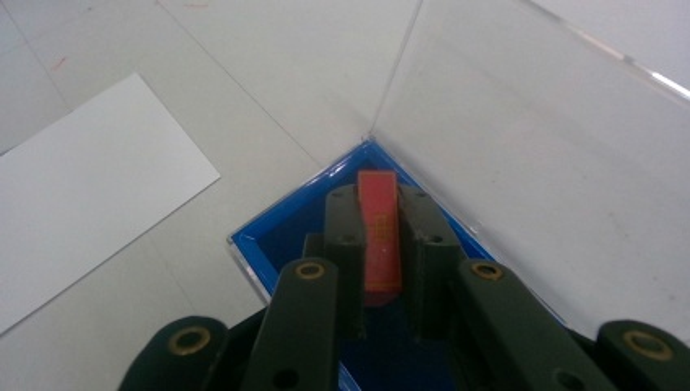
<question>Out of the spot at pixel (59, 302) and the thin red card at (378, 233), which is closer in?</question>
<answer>the thin red card at (378, 233)</answer>
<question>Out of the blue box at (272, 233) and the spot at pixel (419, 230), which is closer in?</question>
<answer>the spot at pixel (419, 230)</answer>
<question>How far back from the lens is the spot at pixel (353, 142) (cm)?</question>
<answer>approximately 19.7 centimeters</answer>
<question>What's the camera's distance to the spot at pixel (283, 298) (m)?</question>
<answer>approximately 0.063 meters</answer>
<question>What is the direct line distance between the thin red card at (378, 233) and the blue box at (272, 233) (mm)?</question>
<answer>approximately 78 millimeters</answer>
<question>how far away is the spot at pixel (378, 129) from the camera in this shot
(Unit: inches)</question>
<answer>approximately 7.9 inches</answer>
